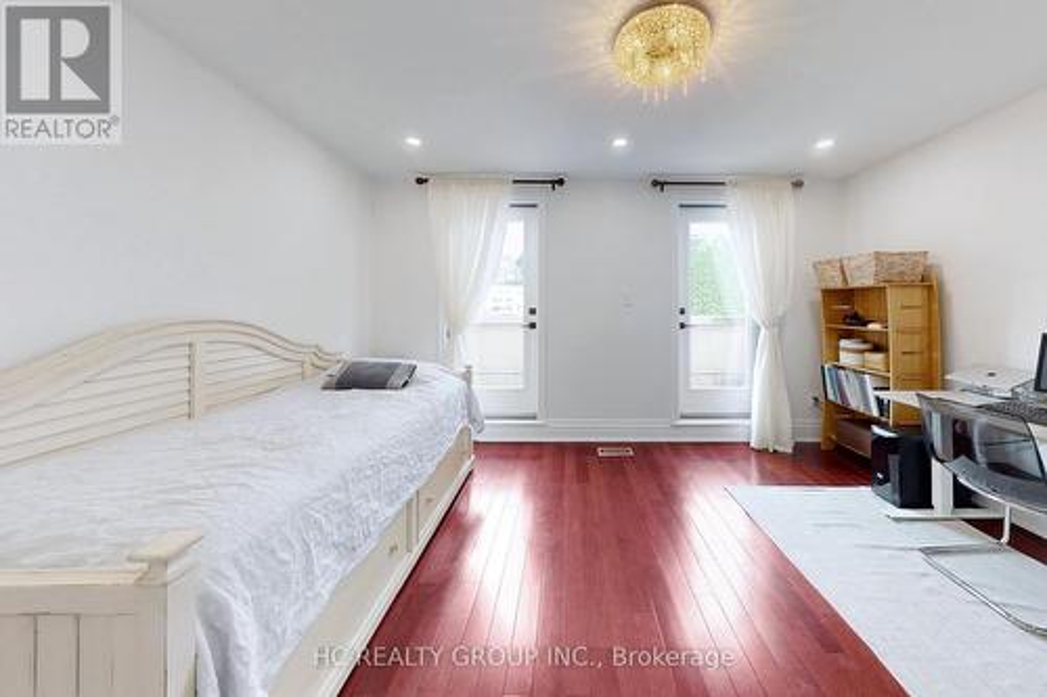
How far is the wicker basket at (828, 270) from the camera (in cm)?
377.2
